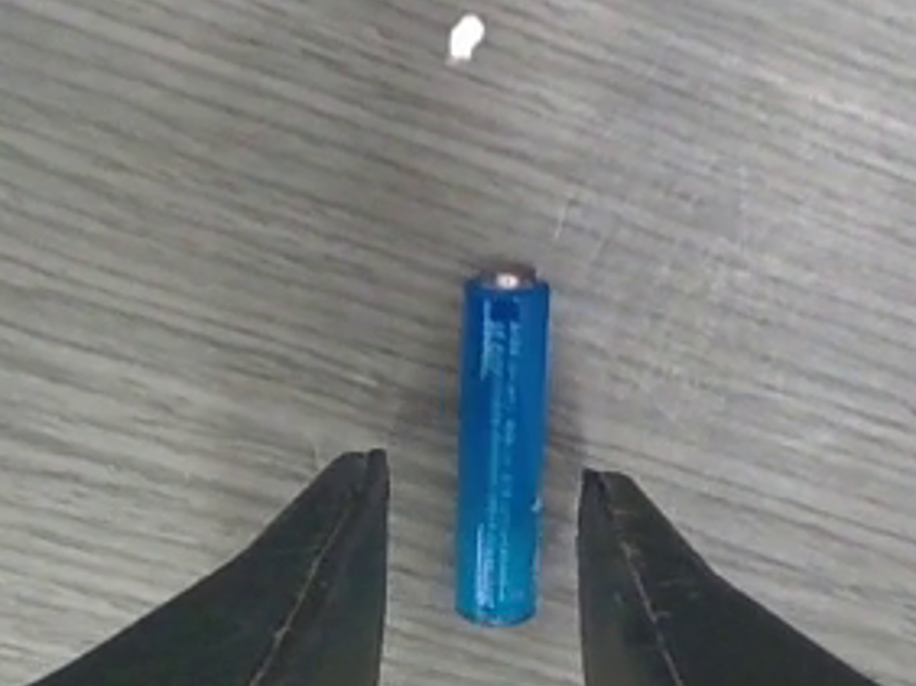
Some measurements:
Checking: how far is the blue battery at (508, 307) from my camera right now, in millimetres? The camera is 148 millimetres from the blue battery at (508, 307).
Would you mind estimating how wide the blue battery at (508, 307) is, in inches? 0.4 inches, roughly.
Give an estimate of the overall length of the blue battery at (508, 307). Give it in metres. Somewhere around 0.044 metres.
